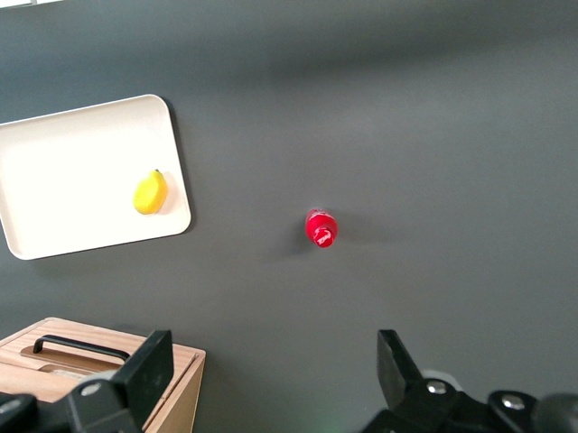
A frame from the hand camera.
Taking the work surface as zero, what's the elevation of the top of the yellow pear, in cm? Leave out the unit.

4.3

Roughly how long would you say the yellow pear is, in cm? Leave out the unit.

8.2

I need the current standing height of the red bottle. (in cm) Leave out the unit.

16.1

